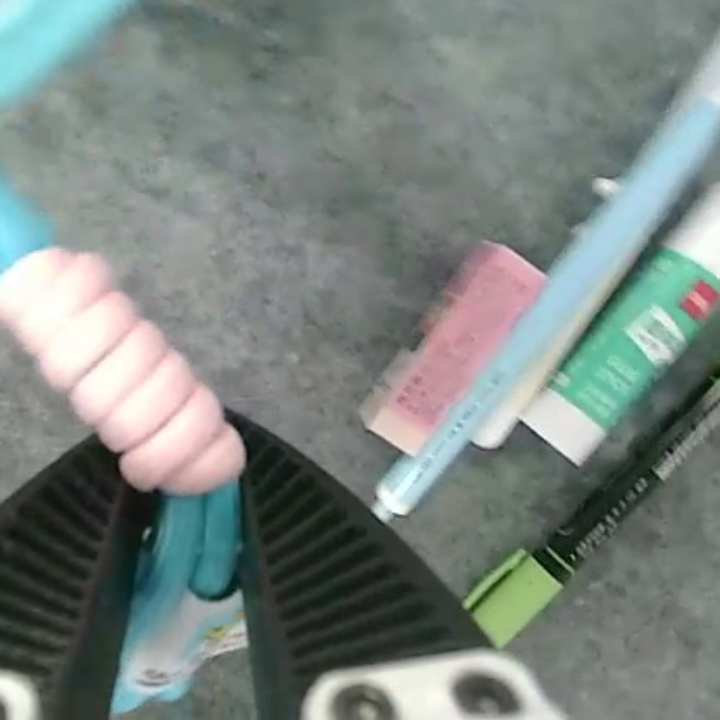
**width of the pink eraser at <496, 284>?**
roughly 0.7 inches

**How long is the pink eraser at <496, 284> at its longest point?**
roughly 2.3 inches

